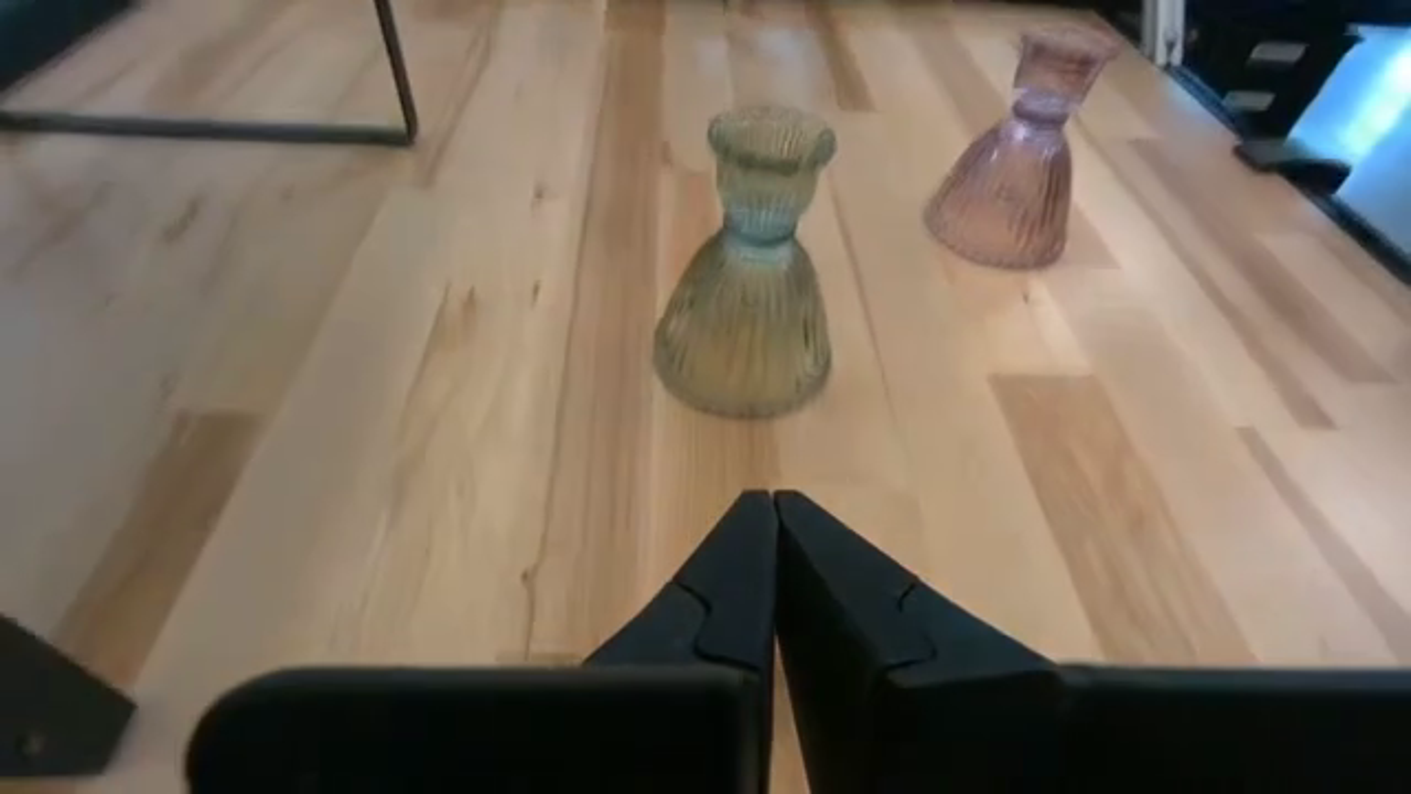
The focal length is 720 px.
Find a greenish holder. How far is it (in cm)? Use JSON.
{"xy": [748, 274], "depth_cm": 25.0}
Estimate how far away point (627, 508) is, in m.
0.239
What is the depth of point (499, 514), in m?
0.234
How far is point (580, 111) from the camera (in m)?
0.433
